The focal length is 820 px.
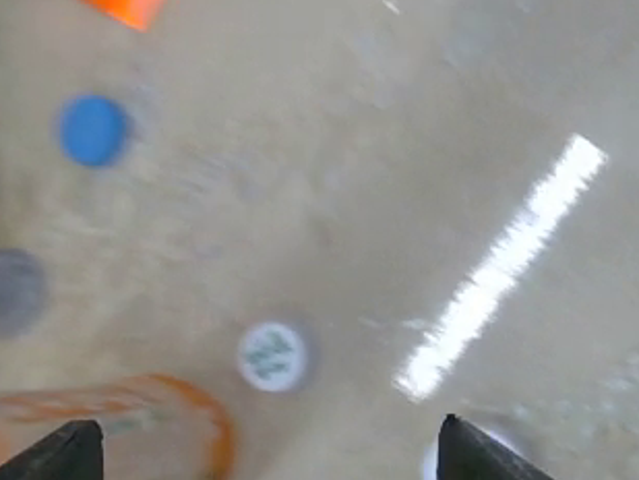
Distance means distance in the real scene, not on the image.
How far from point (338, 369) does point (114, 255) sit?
0.399 feet

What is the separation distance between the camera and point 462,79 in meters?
0.332

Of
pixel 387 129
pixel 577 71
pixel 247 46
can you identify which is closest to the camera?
pixel 577 71

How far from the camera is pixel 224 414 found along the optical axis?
340 millimetres

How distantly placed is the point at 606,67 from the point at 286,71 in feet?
0.421

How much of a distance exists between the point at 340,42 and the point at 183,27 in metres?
0.077

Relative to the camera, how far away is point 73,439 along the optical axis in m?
0.128

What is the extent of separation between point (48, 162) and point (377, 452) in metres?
0.212

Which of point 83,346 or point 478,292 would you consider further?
point 83,346

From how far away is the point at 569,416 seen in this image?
301 millimetres

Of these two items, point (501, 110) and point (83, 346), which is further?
point (83, 346)

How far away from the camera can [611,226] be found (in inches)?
12.03

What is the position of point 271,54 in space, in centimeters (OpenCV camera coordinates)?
(-2.1, -7.9, 36.2)

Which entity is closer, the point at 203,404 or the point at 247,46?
the point at 203,404

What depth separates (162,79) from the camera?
381mm

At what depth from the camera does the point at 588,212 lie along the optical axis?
0.309 meters

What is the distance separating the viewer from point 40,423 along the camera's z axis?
0.232 meters

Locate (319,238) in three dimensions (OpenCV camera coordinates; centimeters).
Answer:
(0.0, 0.0, 34.4)

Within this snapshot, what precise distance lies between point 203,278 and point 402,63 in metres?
0.123

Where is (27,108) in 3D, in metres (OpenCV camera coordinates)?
(-0.145, -0.065, 0.407)

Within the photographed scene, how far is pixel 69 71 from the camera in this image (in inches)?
15.75

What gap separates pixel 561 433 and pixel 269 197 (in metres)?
0.153

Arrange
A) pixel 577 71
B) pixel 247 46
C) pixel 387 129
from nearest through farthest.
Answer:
pixel 577 71, pixel 387 129, pixel 247 46
